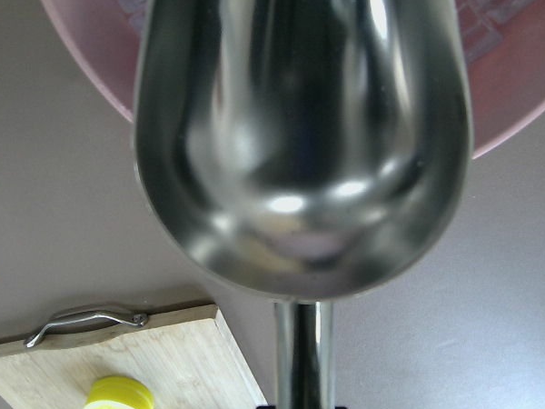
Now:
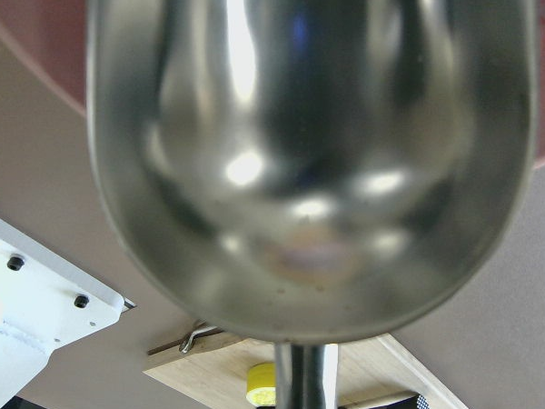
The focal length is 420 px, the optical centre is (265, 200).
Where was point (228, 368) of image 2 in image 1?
[72, 376]
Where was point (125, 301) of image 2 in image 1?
out of view
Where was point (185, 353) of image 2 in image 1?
[30, 347]
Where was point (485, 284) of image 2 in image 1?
[343, 328]
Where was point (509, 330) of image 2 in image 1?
[353, 383]
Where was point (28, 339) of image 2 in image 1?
out of view
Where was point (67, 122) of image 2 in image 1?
[6, 51]
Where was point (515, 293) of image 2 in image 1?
[365, 343]
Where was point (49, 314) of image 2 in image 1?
out of view
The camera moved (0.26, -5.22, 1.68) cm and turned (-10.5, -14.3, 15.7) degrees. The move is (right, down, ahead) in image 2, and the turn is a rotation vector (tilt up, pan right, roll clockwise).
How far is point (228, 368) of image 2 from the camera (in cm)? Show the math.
In image 1: (72, 376)
Lens distortion: small
Without the rotation = (72, 376) rotated by (10.5, 14.3, -15.7) degrees = (232, 310)
Shift in y = 310 - 368 = -58 px
Pixels from centre = 310 - 200 = 110 px
Depth = (focal length * move down - pixels from centre * move ahead) / shift = (420 * (-5.22) - 110 * 1.68) / (-58) = (-2192.4 - 184.8) / (-58) = -2377.2 / (-58) = 41.0 cm
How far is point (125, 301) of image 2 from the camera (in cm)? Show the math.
In image 1: out of view, so can't triangulate
Depth by eye ≈ 37.6 cm
